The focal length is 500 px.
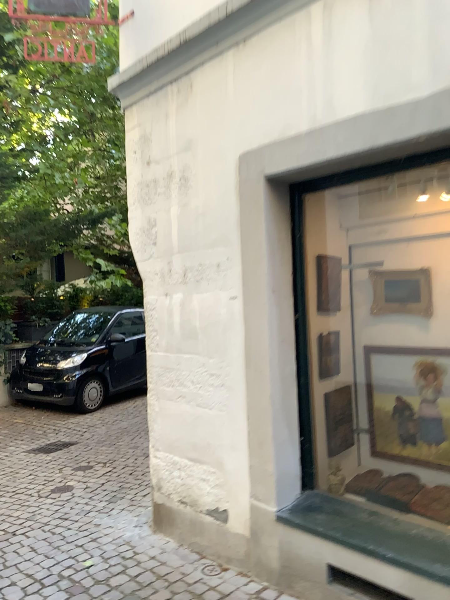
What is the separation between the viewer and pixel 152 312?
10.2 ft

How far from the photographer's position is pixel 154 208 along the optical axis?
124 inches

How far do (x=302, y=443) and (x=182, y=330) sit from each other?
0.92 meters

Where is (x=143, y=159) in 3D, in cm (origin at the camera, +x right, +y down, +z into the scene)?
(-52, -86, 322)

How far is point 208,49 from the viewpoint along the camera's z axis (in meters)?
2.72

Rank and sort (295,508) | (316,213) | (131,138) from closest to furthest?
1. (295,508)
2. (316,213)
3. (131,138)

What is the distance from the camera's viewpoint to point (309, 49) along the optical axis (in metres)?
2.24

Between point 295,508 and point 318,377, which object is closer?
point 295,508

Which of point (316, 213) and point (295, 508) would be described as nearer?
point (295, 508)

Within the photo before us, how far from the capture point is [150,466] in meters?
3.24

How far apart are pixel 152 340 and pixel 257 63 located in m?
1.69

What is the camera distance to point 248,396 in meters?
2.54

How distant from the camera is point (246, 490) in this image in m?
2.56

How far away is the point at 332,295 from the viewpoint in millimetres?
2963

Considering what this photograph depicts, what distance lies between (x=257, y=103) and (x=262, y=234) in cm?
65

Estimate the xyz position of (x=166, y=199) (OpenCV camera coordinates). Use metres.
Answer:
(-0.35, -0.57, 3.06)

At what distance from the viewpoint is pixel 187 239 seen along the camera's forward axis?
9.53 feet

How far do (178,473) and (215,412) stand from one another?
0.57 m

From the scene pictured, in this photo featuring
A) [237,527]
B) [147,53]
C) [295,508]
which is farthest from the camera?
[147,53]

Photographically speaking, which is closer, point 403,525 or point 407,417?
point 403,525

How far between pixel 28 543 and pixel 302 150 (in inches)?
112

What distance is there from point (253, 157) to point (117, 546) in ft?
7.80

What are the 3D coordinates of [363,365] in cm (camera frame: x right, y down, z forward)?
(79, 41, 283)
